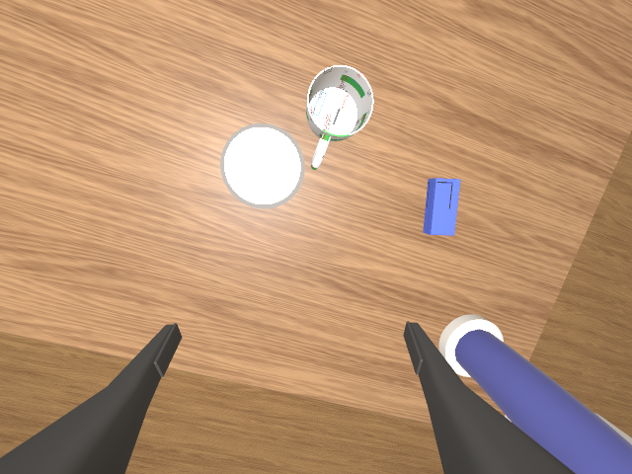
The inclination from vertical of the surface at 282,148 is 90°.
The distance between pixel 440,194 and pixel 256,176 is 9.4 in.
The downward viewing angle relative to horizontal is 79°.
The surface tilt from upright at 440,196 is 89°.
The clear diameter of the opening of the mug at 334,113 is 2.6 in.
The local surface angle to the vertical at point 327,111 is 90°.
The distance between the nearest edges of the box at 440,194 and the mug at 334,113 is 4.6 in.
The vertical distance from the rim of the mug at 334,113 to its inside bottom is 2.0 in.
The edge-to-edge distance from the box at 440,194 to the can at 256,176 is 6.7 in.
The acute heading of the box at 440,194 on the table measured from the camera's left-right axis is 88°.
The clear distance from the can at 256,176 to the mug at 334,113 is 0.5 in.
